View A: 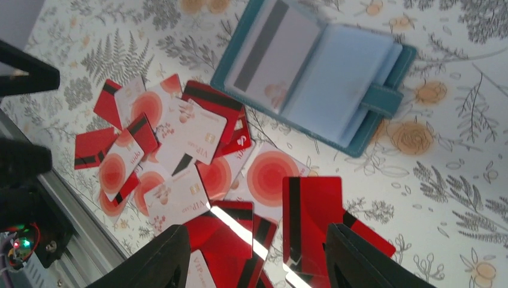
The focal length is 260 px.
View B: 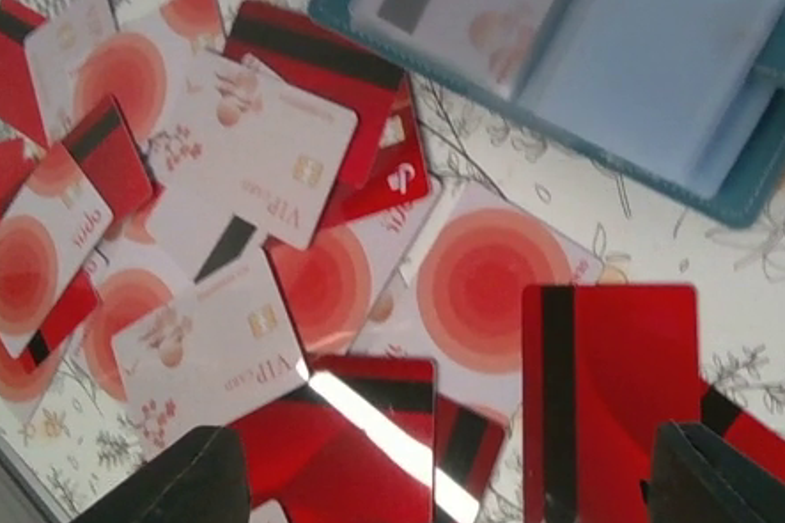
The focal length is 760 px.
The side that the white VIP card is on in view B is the left.
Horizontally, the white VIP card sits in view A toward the left.
